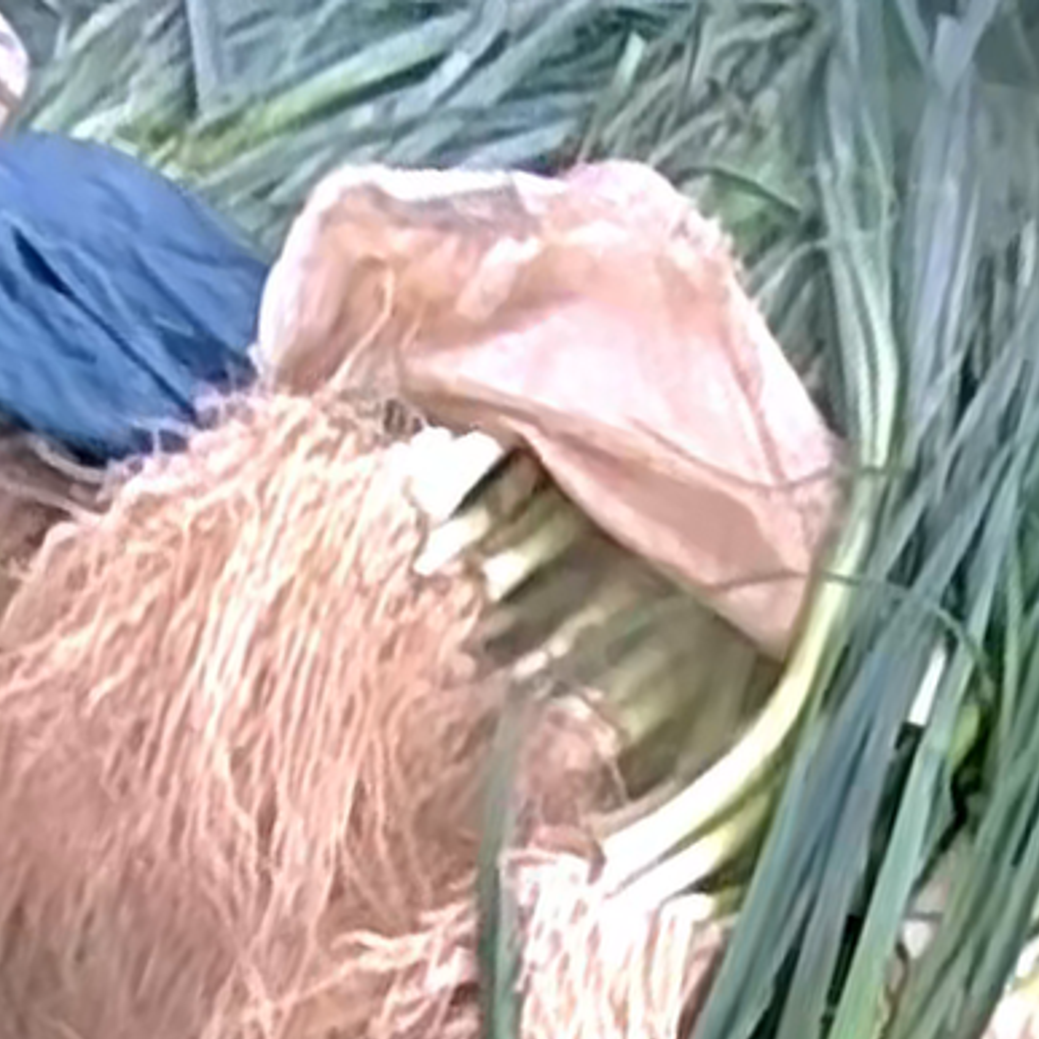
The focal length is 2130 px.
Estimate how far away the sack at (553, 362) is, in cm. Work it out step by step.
Endpoints: (304, 202), (838, 495)
Real size ≈ 19.9 cm
Size in the image = √((838 − 304)² + (495 − 202)²) = 609 px
Depth = focal length × real size / size in the image = 2130 × 19.9 / 609 = 69.6 cm
